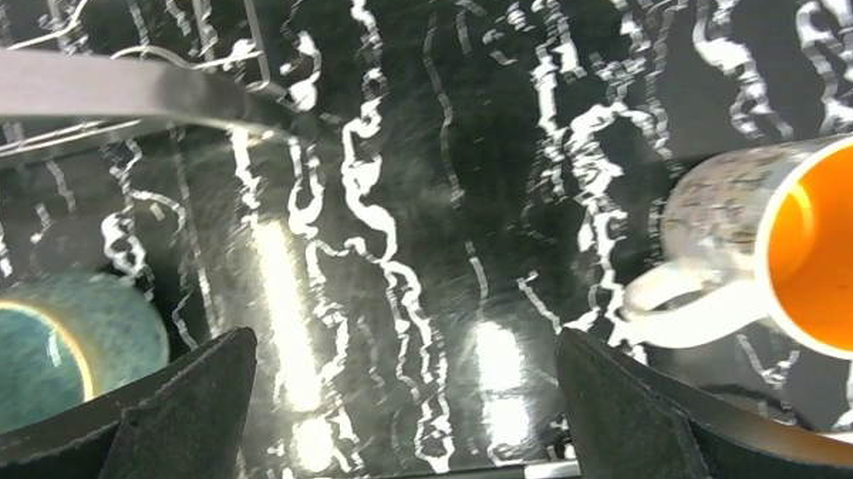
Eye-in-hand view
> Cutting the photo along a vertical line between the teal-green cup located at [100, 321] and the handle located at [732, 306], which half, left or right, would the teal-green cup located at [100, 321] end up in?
left
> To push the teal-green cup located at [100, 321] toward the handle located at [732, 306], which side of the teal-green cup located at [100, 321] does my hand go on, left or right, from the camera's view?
left
